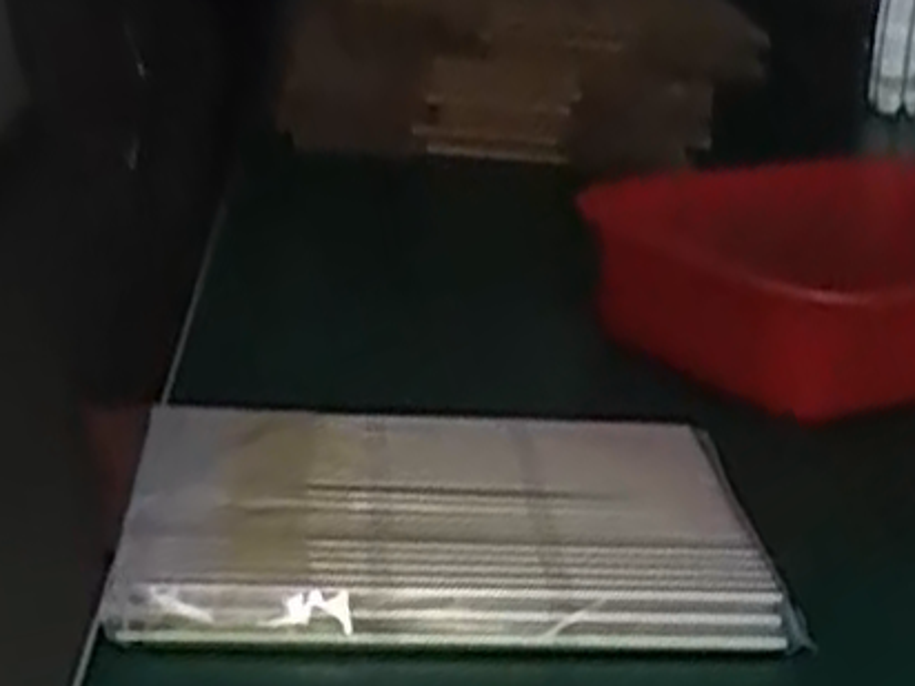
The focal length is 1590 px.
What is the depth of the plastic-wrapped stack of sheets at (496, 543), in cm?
62.1
